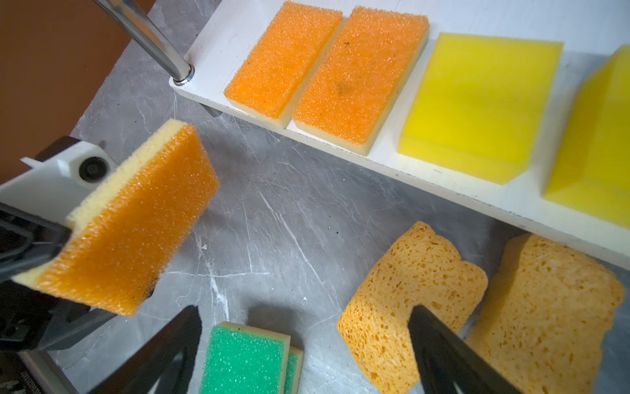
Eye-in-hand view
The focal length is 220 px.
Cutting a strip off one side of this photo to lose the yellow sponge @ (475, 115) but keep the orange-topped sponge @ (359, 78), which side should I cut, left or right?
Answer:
right
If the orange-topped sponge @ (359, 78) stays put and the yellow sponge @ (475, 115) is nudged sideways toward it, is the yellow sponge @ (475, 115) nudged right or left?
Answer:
left
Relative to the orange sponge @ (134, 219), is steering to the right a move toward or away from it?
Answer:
away from
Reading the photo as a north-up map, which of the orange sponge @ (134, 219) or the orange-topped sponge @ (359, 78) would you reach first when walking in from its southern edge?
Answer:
the orange sponge
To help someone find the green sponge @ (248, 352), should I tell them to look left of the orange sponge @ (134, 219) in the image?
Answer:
no
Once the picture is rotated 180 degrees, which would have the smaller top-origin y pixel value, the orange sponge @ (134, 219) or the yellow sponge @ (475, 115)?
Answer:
the orange sponge
